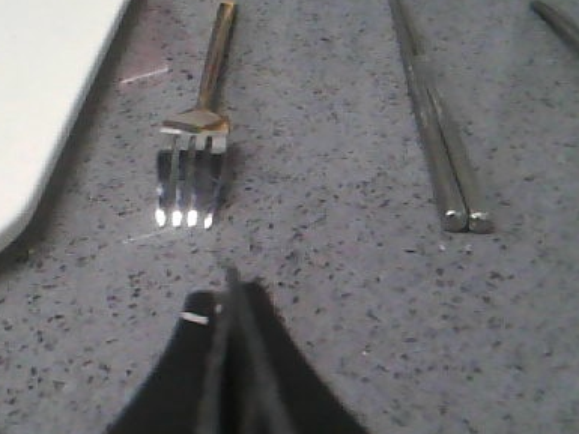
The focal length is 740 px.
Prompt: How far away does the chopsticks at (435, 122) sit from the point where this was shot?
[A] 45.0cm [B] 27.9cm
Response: B

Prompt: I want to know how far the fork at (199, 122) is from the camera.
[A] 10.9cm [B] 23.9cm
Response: B

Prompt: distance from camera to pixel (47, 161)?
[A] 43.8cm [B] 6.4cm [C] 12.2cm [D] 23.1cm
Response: D

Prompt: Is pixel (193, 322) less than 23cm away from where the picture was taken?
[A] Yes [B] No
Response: A

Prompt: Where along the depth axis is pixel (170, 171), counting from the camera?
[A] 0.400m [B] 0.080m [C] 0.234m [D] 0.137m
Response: C

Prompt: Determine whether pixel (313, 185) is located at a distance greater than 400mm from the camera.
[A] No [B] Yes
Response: A

